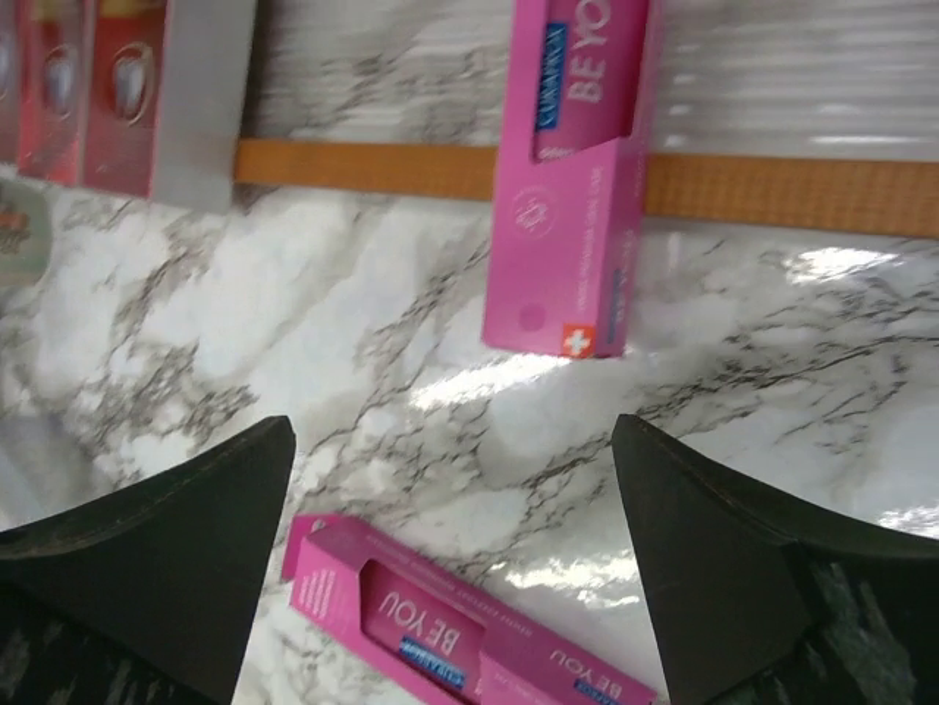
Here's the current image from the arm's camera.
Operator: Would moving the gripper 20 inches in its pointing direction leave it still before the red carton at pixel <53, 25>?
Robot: no
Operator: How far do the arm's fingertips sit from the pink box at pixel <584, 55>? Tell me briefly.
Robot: roughly 4.6 inches
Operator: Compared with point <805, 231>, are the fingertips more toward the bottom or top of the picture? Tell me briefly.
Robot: The fingertips are nearer the bottom of the picture than point <805, 231>.
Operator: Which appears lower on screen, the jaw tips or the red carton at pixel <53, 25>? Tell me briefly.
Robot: The jaw tips are lower in the image.
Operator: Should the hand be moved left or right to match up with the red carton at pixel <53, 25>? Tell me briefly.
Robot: Left, that's it.
